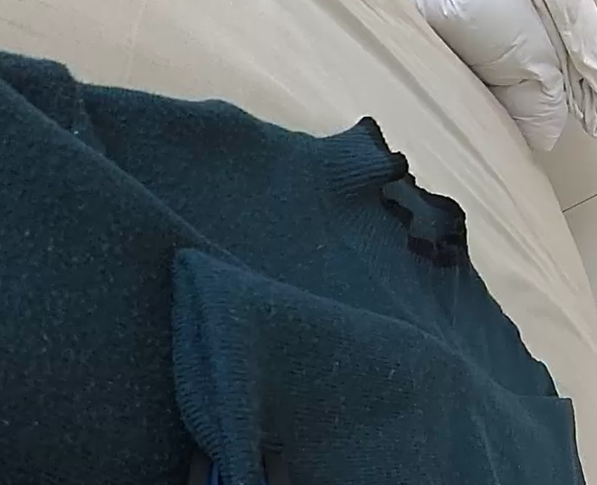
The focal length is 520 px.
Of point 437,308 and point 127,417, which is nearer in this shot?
point 127,417

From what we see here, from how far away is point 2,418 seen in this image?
0.075 m

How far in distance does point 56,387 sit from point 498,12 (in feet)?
3.936

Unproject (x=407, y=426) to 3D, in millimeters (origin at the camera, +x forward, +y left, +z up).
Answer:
(165, -38, -61)

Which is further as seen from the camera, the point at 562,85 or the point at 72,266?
the point at 562,85

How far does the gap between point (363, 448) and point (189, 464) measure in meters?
0.060

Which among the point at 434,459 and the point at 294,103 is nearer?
the point at 434,459

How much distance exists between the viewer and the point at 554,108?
1.217 metres

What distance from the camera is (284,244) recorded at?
0.177 m

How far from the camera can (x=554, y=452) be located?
1.019ft

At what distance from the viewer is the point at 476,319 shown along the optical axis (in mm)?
292

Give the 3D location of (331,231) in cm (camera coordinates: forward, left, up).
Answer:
(20.4, -1.3, 0.4)

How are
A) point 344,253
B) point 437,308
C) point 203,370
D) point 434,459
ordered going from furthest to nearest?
point 437,308 > point 344,253 > point 434,459 > point 203,370

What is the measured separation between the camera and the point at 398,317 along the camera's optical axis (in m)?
0.214

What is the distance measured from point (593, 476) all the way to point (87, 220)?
593 millimetres

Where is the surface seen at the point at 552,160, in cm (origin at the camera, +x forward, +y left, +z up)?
(221.7, -118.9, 41.8)

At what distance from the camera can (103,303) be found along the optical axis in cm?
10.5

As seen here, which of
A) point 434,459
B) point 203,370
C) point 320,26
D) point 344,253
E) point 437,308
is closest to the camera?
point 203,370

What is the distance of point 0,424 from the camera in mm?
74

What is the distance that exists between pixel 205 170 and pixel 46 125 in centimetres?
6.1

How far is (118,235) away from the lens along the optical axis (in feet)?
0.379

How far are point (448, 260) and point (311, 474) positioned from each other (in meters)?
0.184

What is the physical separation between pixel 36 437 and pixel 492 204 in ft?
1.780
